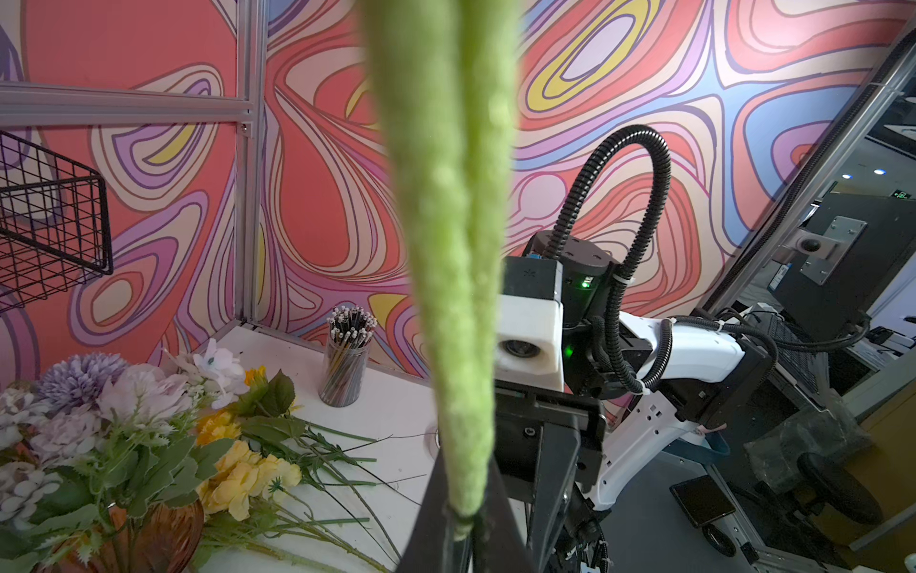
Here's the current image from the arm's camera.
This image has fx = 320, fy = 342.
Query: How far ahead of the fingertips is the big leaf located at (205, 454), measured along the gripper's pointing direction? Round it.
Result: Close to 14 cm.
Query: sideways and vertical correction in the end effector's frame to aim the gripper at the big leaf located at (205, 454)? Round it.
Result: It's 24 cm left and 18 cm down.
